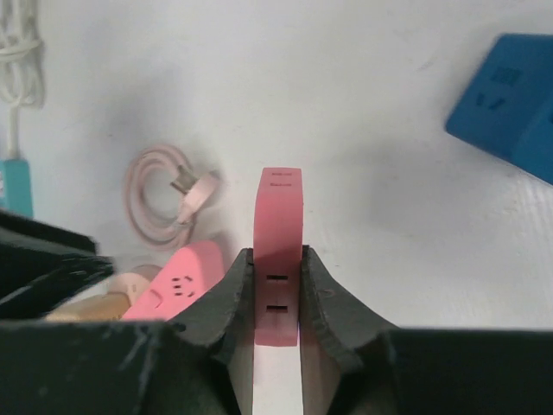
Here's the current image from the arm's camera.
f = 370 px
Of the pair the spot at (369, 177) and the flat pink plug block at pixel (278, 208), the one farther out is the spot at (369, 177).
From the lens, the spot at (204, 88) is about three hundred fifty millimetres away.
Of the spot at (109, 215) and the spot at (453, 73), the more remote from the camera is the spot at (109, 215).
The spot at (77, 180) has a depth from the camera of four hundred sixty millimetres.
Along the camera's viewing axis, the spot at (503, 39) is one hundred ninety-nine millimetres out.
